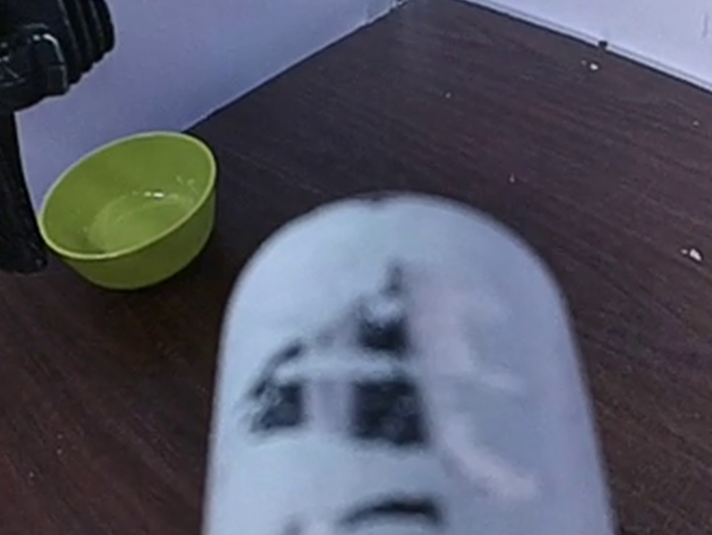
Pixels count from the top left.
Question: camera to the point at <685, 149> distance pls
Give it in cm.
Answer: 46.2

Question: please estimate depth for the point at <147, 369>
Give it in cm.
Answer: 39.1

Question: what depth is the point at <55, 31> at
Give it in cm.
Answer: 12.6

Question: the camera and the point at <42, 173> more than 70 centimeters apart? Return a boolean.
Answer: false

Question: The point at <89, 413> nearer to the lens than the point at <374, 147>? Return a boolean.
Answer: true

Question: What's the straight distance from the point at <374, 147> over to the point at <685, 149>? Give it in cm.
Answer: 21.6

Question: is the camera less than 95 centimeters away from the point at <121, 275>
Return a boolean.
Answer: true

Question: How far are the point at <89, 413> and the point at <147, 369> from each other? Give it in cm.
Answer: 4.1

